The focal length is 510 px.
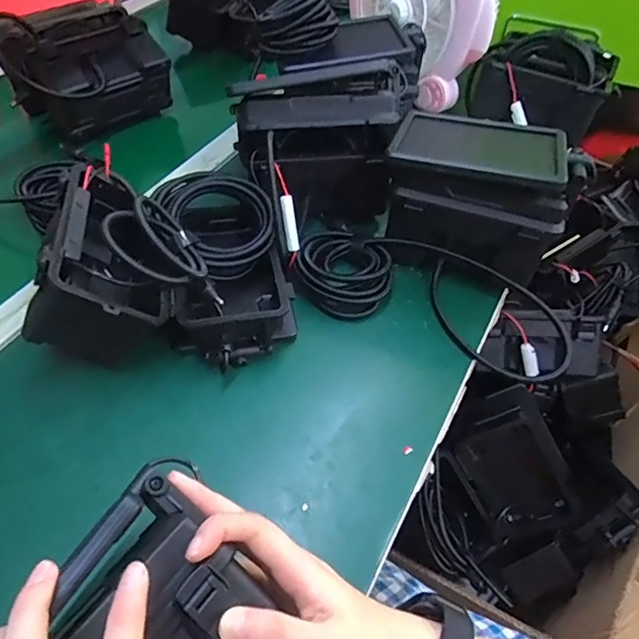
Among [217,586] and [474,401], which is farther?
[474,401]

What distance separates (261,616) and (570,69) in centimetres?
73.7

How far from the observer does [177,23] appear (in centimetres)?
86.1

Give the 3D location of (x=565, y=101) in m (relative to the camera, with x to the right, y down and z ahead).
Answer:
(0.328, -0.291, 0.679)

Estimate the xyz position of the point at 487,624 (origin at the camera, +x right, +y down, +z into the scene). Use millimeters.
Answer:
(170, 309, 516)

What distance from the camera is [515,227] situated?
48.9cm

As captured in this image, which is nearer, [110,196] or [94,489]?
[94,489]

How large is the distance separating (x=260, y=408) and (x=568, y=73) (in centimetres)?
60.6

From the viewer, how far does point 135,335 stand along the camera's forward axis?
19.77 inches

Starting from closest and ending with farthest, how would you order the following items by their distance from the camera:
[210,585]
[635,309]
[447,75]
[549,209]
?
[210,585]
[549,209]
[447,75]
[635,309]

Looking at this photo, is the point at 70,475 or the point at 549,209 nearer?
the point at 70,475

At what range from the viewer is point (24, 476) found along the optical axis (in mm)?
423

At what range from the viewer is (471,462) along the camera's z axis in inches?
26.56

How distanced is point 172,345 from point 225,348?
7.5 cm

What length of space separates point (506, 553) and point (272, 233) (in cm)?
52.4

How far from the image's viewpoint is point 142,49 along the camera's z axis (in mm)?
687

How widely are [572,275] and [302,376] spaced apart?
0.510m

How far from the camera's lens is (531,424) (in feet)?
2.063

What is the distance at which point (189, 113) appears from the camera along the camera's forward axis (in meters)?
0.964

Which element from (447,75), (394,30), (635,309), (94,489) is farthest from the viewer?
(635,309)

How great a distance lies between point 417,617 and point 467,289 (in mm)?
343

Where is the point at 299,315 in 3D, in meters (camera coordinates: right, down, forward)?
(-0.021, -0.004, 0.528)

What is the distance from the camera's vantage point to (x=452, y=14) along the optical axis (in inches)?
27.03
